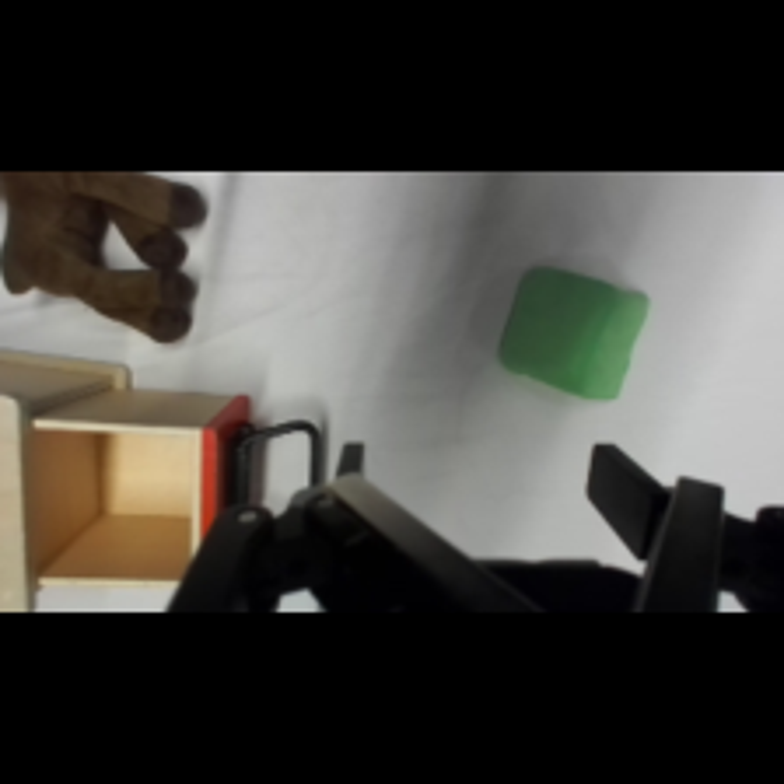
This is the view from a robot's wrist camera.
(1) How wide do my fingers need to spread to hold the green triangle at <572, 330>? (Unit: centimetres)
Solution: about 9.6 centimetres
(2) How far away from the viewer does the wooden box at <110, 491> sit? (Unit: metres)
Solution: about 0.354 metres
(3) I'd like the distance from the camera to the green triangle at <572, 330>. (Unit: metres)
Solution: about 0.295 metres
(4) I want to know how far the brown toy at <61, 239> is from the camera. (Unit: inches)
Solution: about 11.1 inches
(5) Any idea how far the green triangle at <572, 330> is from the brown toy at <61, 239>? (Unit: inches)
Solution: about 13.9 inches
